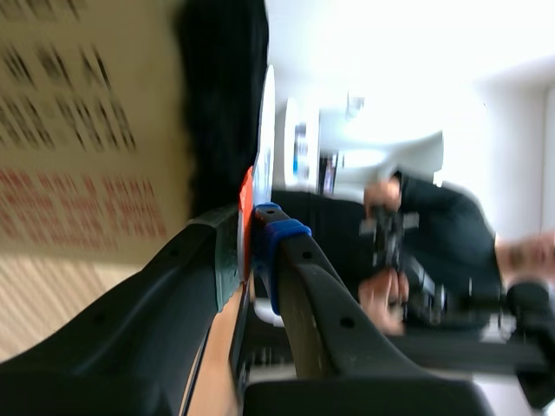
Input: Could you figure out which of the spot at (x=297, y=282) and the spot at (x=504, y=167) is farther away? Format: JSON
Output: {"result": "spot at (x=504, y=167)"}
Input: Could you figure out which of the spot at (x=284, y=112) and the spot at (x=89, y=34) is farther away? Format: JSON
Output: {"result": "spot at (x=284, y=112)"}
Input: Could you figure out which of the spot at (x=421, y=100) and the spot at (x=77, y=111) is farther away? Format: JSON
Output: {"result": "spot at (x=421, y=100)"}
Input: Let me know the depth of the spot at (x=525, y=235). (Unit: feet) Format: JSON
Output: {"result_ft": 7.7}
